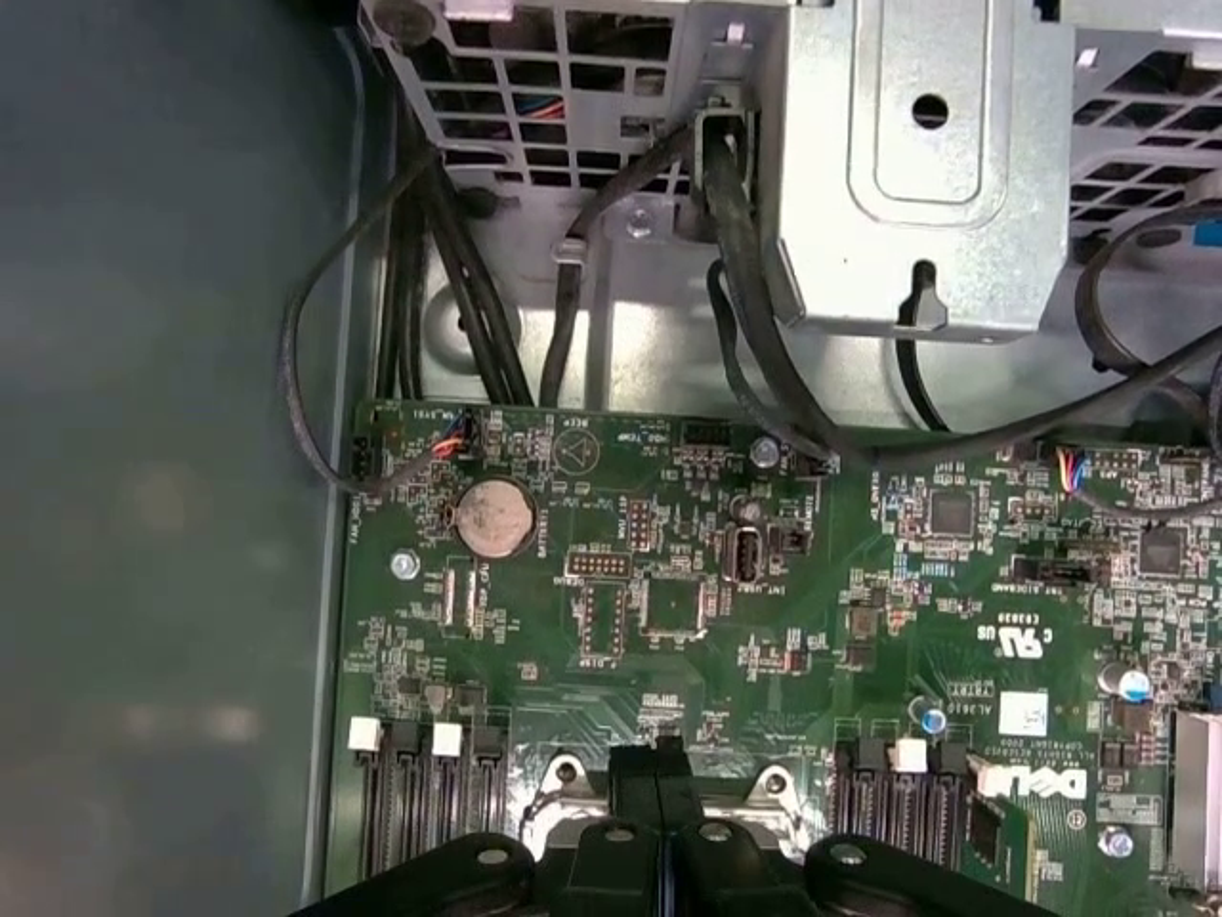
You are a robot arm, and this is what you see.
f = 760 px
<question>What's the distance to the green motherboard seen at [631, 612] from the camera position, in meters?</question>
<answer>0.203 meters.</answer>
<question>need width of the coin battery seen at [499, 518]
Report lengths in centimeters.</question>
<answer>Roughly 2.0 centimeters.</answer>
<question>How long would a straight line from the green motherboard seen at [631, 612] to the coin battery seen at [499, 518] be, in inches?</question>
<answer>It's about 1.7 inches.</answer>
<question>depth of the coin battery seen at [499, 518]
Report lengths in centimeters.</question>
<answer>It's 19.7 centimeters away.</answer>
